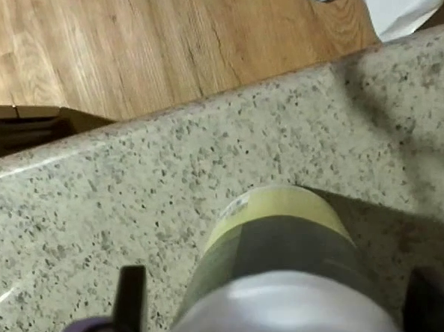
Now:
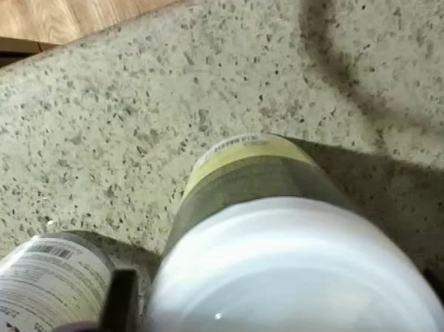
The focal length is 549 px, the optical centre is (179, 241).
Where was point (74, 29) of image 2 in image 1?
[57, 89]
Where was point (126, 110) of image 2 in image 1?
[37, 227]
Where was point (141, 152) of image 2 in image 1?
[50, 264]
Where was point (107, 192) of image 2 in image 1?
[18, 298]
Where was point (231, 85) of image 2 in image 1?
[131, 211]
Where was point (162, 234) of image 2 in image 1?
out of view
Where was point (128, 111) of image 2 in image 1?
[38, 228]
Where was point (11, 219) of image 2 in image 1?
out of view
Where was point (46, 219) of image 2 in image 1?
out of view
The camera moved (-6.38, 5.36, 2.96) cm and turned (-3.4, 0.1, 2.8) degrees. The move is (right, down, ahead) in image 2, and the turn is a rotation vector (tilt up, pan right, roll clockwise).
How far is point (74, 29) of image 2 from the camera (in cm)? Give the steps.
Match in image 1: (57, 89)
Lens distortion: small
With the camera's turn undone = (57, 89) rotated by (3.4, -0.1, -2.8) degrees = (46, 60)
Shift in y = 60 − 29 = 31 px
Pixels from centre = 60 − 241 = -181 px
Depth = (focal length × move down − pixels from centre × move ahead) ÷ shift = (549 × 5.36 − (-181) × 2.96) ÷ 31 = (2942.64 − (-535.76)) ÷ 31 = 3478.4 ÷ 31 = 112.2 cm
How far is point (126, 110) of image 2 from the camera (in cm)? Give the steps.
Match in image 1: (37, 227)
Lens distortion: small
With the camera's turn undone = (37, 227) rotated by (3.4, -0.1, -2.8) degrees = (34, 201)
Shift in x = 34 − 126 = -92 px
Pixels from centre = 34 − 179 = -145 px
Depth = (focal length × move right − pixels from centre × move ahead) ÷ shift = (549 × (-6.38) − (-145) × 2.96) ÷ (-92) = (-3502.62 − (-429.2)) ÷ (-92) = -3073.42 ÷ (-92) = 33.4 cm
